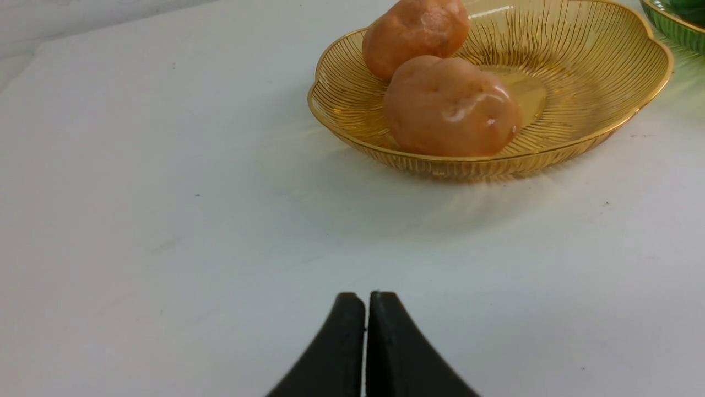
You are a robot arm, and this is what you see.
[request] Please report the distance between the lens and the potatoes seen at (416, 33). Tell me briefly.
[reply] Somewhere near 351 millimeters.
